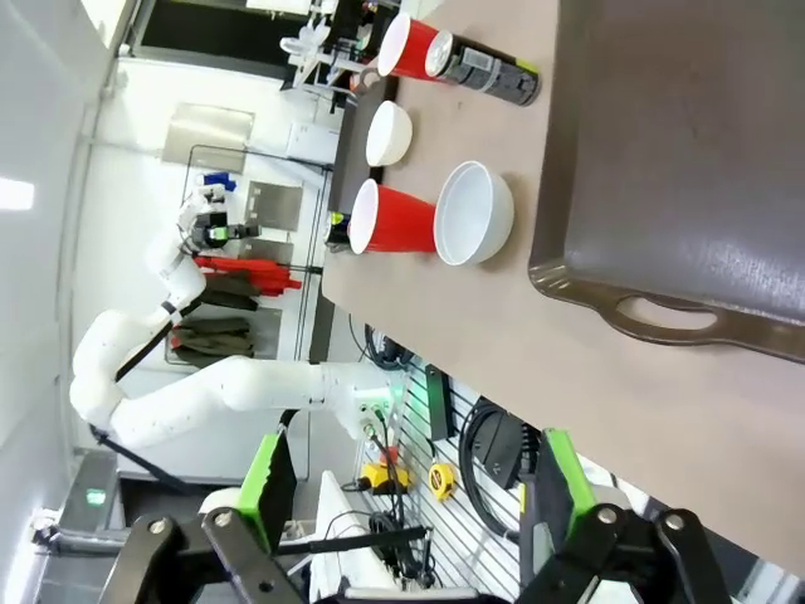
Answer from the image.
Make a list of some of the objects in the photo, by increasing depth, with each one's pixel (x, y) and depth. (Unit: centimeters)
- brown tray: [673, 173], 28.5 cm
- black spray can: [450, 58], 39.1 cm
- white bowl: [474, 213], 52.1 cm
- red cup: [383, 218], 54.7 cm
- black power adapter: [497, 443], 65.9 cm
- white bowl: [390, 131], 68.5 cm
- yellow tape measure: [442, 482], 78.1 cm
- brown tray: [351, 169], 97.3 cm

